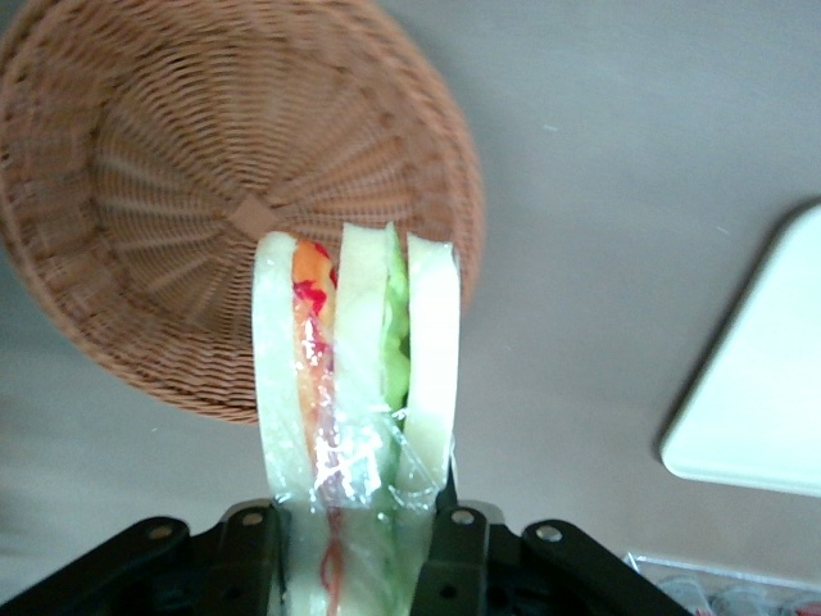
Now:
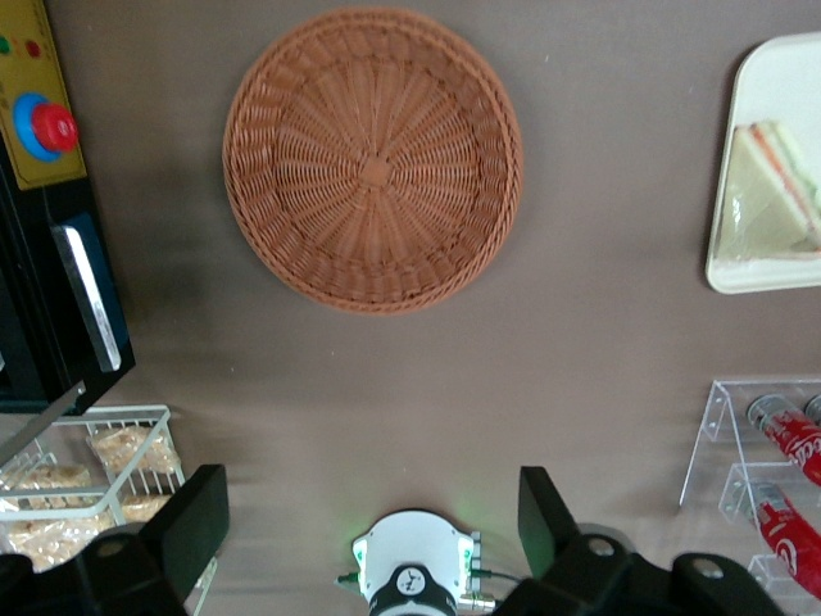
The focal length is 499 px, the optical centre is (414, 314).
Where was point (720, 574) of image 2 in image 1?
on the gripper
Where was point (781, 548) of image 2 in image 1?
out of view
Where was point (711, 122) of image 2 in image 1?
[731, 276]
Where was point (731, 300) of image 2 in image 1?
[678, 478]
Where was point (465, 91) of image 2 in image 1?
[417, 144]
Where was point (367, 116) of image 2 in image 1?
[257, 131]
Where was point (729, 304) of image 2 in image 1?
[670, 485]
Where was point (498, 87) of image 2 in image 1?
[468, 161]
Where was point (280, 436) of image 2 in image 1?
[59, 514]
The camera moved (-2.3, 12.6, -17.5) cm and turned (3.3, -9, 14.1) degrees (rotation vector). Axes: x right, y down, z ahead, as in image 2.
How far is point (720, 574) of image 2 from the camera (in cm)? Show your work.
In image 1: it moves with the camera, so can't triangulate
Depth ≈ 9.3 cm
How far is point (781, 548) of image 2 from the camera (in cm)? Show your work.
In image 1: out of view, so can't triangulate
Depth ≈ 55.6 cm
